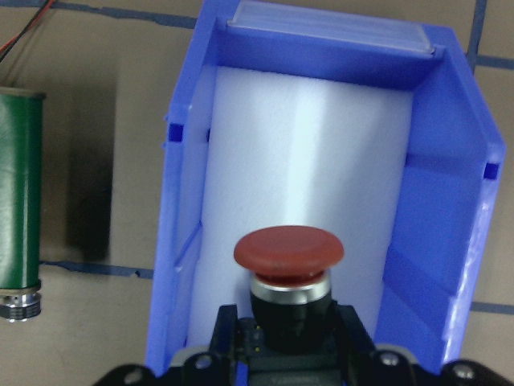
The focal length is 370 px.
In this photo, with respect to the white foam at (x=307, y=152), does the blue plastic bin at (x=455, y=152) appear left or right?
right
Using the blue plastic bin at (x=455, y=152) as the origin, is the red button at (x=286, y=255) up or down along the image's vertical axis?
down
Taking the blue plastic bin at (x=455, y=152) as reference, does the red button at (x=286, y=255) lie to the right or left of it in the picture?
left
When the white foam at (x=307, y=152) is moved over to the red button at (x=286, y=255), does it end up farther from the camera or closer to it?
closer
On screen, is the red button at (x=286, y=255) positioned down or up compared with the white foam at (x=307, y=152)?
down
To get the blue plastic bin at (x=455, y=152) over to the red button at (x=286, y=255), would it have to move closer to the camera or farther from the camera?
closer
